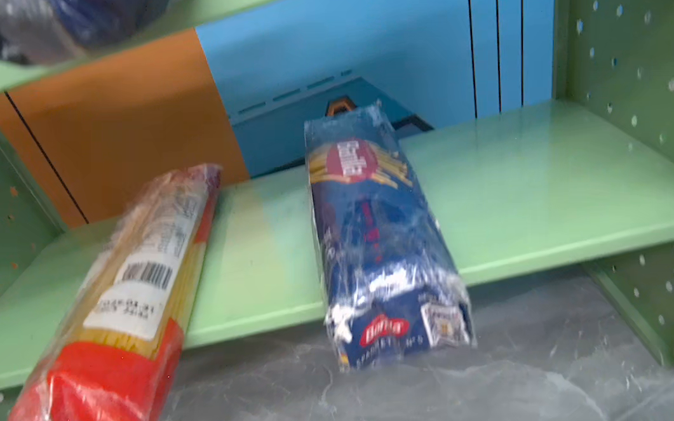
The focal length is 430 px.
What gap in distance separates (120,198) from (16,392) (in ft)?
0.810

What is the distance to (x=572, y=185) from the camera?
277 mm

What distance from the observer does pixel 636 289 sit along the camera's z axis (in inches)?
12.97

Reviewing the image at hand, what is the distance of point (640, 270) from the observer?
0.323m

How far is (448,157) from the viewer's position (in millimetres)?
352

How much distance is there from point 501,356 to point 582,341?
6.1 centimetres

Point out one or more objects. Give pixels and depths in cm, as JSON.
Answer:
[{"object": "shelf", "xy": [560, 188], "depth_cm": 27.6}, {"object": "Barilla spaghetti pack", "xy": [379, 241], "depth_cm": 19.4}]

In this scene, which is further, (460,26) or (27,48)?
(460,26)

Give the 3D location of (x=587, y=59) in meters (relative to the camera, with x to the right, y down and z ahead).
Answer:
(0.193, -0.106, 0.350)

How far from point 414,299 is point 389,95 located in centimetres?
43.9

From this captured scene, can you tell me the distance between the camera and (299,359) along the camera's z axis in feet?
1.252

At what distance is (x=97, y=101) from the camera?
0.481 metres

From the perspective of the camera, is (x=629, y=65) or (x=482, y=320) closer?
(x=629, y=65)

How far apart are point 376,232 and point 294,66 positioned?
1.236ft

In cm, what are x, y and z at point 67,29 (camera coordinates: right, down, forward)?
(-7.1, -4.4, 11.8)

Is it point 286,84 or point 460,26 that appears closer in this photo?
point 286,84

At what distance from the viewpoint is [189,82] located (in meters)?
0.501

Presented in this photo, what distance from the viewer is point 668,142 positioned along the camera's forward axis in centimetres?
27.0
